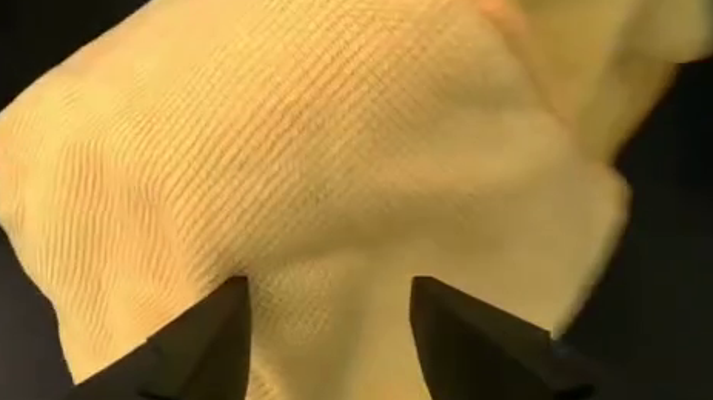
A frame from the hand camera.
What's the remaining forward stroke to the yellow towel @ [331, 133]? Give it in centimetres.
0.6 cm
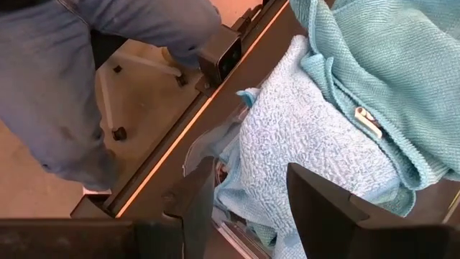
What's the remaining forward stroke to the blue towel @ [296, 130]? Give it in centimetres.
4.3 cm
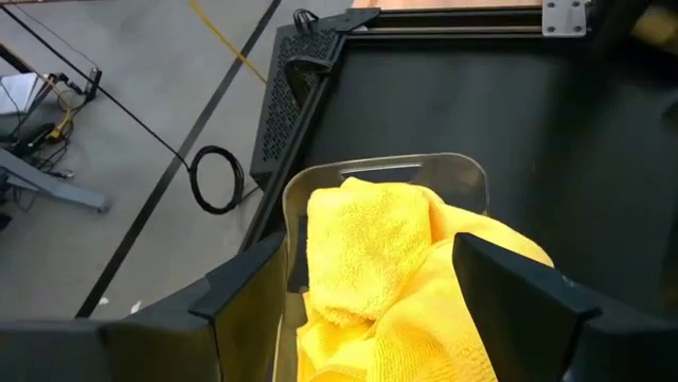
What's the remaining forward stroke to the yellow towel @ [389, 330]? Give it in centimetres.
7.3 cm
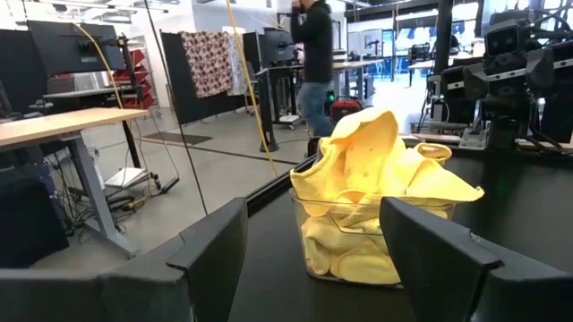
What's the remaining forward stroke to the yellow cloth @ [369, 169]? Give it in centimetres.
17.5 cm
